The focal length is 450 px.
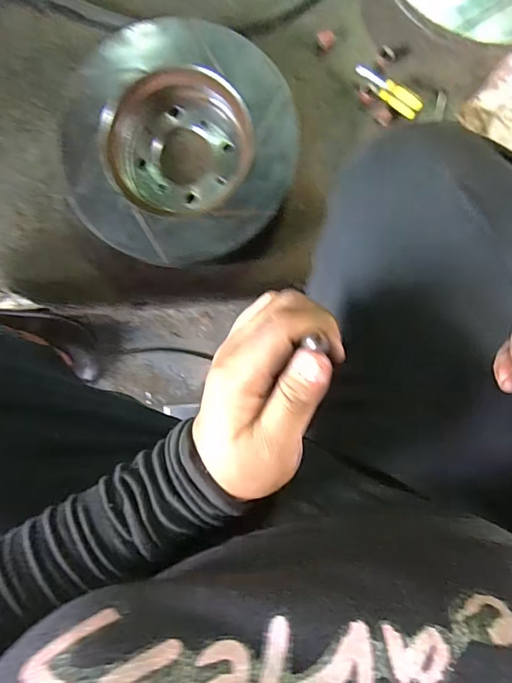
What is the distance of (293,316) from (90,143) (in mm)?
385

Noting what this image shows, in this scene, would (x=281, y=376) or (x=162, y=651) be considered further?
(x=281, y=376)

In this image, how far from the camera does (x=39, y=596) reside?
227 mm

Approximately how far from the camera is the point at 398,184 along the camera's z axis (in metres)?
0.295

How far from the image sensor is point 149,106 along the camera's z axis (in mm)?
502

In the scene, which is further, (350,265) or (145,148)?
(145,148)

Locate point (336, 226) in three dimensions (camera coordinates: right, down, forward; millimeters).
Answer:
(60, -86, 332)

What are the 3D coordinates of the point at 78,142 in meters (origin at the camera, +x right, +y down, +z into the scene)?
(-0.188, -0.211, 0.475)

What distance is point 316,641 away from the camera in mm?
145

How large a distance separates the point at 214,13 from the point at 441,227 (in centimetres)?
42.1

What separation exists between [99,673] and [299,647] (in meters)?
0.064

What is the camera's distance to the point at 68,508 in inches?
9.91

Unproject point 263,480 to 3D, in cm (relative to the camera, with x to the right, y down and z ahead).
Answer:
(0.4, 6.8, 21.8)

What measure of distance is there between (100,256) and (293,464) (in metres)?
0.389

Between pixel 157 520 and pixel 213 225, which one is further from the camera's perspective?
pixel 213 225

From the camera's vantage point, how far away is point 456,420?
0.281 metres

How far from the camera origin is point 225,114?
508mm

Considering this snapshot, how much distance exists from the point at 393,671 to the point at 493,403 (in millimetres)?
182

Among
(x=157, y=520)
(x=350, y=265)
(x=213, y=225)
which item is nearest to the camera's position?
(x=157, y=520)

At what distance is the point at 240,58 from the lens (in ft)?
1.535

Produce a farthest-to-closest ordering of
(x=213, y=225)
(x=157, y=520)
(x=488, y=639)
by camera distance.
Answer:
1. (x=213, y=225)
2. (x=157, y=520)
3. (x=488, y=639)

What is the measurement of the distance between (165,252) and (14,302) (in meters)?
0.326

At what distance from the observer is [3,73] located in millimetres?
529
